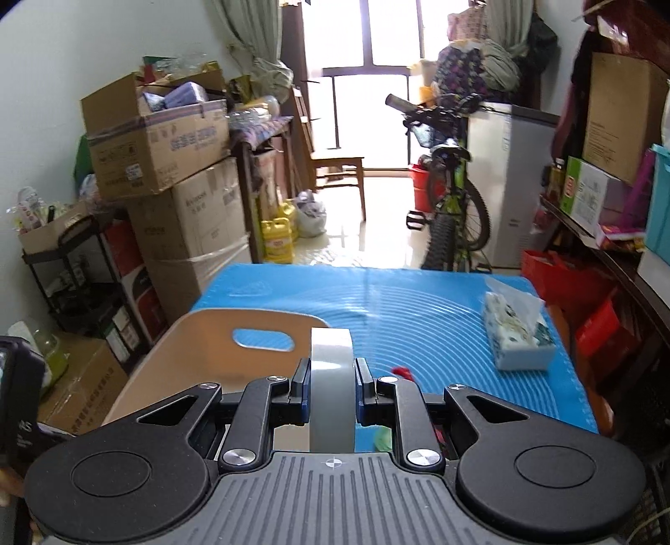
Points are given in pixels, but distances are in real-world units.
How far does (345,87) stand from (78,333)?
9.460 ft

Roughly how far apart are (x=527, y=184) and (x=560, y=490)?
149.3 cm

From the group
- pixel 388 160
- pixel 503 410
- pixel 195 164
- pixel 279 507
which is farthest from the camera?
pixel 388 160

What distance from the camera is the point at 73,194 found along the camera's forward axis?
37.43 inches

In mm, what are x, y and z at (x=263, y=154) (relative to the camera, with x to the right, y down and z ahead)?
(-369, -734, 1481)

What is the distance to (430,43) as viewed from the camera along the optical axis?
208.6cm

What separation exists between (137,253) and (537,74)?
93.13 inches

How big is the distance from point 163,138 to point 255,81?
1.07m

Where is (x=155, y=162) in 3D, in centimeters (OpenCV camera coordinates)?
(-48.4, -36.0, 69.2)

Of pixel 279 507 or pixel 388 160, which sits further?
pixel 388 160

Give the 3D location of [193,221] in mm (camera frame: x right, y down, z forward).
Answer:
(-452, -240, 917)

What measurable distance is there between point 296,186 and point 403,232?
753mm

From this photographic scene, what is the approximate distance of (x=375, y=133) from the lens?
2.79 metres

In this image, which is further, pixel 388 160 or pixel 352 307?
pixel 388 160

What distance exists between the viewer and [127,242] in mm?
932

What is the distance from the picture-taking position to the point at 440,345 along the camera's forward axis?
454mm

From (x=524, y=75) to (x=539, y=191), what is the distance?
92.7cm

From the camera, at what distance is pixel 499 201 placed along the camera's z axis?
129.8cm

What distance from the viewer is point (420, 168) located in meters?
2.00

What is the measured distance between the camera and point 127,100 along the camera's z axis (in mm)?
567

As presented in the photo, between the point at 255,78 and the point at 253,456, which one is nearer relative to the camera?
the point at 253,456

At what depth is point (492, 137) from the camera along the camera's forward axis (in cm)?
128.0

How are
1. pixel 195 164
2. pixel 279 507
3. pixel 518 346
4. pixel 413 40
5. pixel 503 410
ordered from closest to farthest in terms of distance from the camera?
pixel 279 507, pixel 503 410, pixel 518 346, pixel 195 164, pixel 413 40
